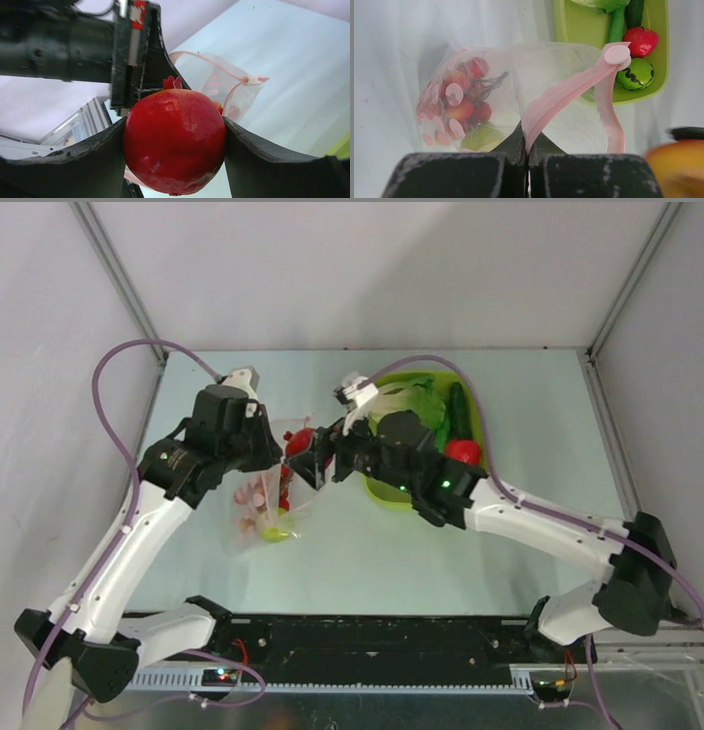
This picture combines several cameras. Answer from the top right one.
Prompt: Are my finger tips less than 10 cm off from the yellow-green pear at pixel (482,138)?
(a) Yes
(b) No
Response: b

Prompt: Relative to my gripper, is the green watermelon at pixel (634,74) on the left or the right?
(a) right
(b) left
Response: a

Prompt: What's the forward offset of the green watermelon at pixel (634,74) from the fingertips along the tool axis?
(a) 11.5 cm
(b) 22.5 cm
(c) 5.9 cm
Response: b

